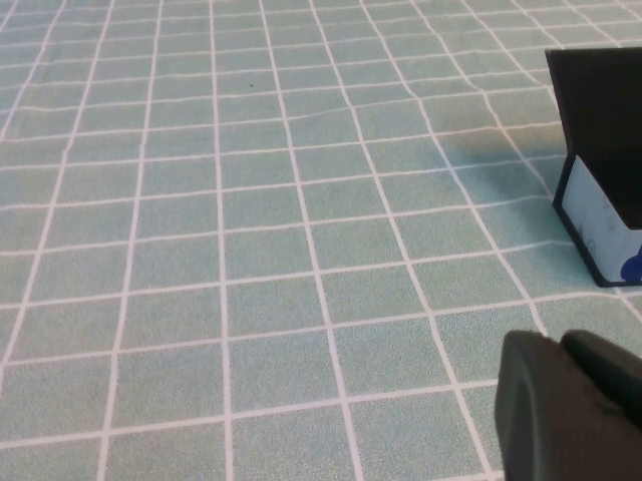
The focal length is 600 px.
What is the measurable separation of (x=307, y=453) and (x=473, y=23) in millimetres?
453

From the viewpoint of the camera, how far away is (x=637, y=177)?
0.997 feet

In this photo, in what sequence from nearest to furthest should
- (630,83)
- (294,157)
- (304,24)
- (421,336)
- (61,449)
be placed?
(61,449) → (421,336) → (630,83) → (294,157) → (304,24)

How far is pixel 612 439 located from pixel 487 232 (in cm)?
26.7

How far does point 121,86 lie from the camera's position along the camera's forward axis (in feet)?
1.58

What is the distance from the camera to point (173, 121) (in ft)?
1.44

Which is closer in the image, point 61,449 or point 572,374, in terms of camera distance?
point 572,374

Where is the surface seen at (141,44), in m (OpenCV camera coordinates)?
(-0.156, -0.183, 0.543)

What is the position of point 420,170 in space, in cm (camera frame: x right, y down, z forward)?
(6.6, -5.0, 38.2)

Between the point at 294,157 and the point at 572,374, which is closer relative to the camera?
the point at 572,374

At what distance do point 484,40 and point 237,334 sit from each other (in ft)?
1.24

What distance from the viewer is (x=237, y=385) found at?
26.2 centimetres

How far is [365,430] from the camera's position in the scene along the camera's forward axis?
0.802 feet

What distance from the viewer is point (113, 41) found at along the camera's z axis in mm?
550

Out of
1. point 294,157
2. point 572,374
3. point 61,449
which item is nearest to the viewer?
point 572,374

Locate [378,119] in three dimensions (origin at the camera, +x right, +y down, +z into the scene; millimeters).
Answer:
(44, -93, 433)

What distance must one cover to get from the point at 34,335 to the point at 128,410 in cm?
6.9

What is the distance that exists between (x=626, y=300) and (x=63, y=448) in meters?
0.26

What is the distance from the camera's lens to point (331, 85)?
0.47 metres

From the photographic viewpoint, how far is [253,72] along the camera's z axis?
1.623ft

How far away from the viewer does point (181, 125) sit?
17.05 inches

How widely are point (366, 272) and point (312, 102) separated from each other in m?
0.19

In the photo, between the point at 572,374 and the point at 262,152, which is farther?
the point at 262,152
